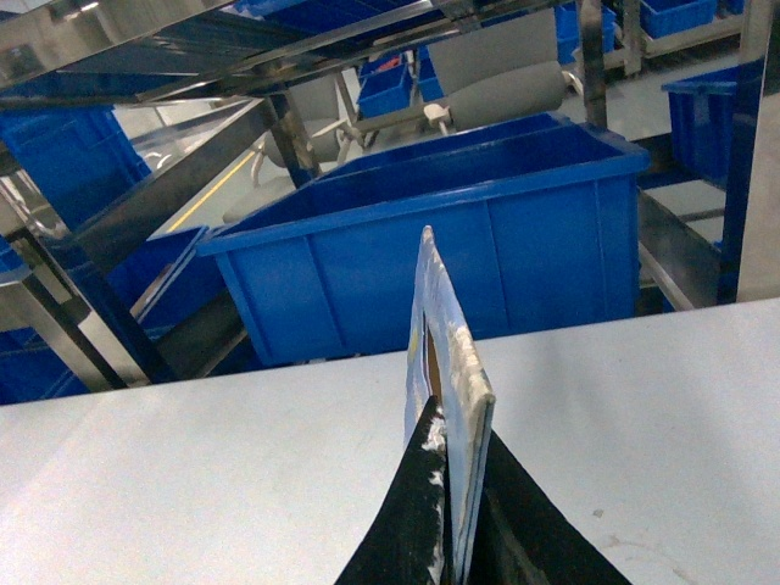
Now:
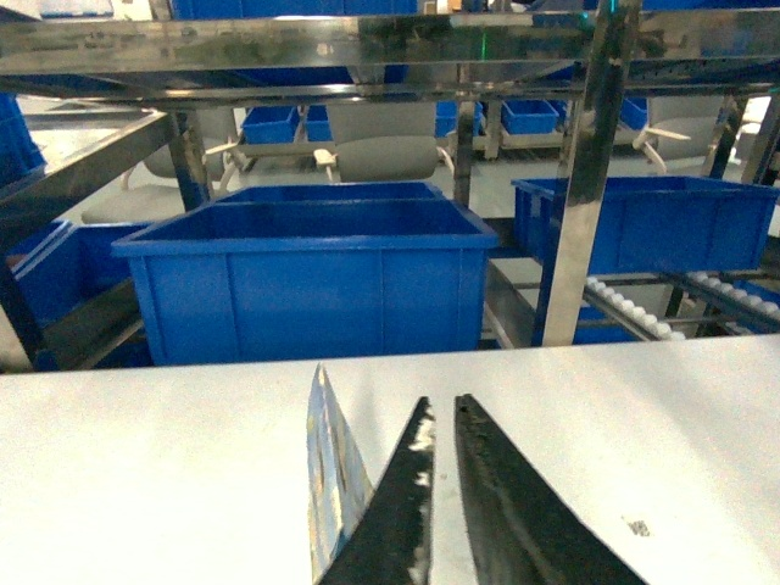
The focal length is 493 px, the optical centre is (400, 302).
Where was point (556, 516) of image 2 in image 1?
on the gripper
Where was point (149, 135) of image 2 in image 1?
[248, 125]
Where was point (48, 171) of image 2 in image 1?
[149, 181]
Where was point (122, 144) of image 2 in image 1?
[220, 139]
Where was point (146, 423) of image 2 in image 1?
[240, 438]
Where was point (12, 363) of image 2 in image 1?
[135, 376]
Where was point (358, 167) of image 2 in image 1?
[474, 115]
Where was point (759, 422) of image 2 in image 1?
out of view
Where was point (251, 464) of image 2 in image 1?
[345, 490]
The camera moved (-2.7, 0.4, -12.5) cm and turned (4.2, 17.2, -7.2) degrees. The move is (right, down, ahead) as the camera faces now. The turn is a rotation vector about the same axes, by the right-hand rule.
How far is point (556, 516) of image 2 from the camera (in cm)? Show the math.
Same point in image 1: it moves with the camera, so can't triangulate
Depth by eye ~ 6.8 cm
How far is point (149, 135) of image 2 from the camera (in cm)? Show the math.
Same point in image 1: (248, 125)
Lens distortion: small
Without the rotation = (248, 125) rotated by (-4.2, -17.2, 7.2) degrees = (97, 113)
Shift in x = 97 - 149 = -52 px
Pixels from centre = 97 - 400 = -303 px
Depth = (focal length * move right - pixels from centre * move ahead) / shift = (493 * (-2.7) - (-303) * (-12.5)) / (-52) = (-1331.1 - 3787.5) / (-52) = -5118.6 / (-52) = 98.4 cm
